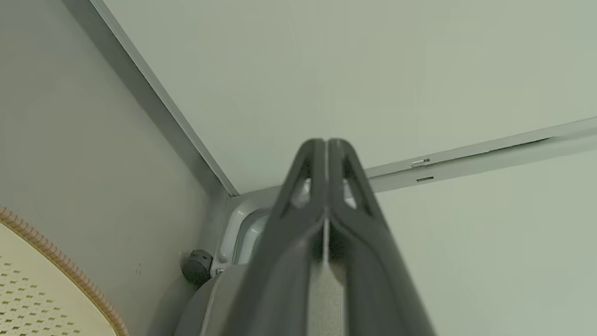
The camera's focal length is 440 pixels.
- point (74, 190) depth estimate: 66.0 centimetres
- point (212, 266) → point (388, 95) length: 47.1 centimetres
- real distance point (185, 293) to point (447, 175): 56.6 centimetres
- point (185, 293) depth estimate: 85.7 centimetres
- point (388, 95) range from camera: 76.4 centimetres
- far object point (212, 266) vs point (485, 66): point (212, 266)
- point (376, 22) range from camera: 66.8 centimetres
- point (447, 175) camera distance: 89.0 centimetres
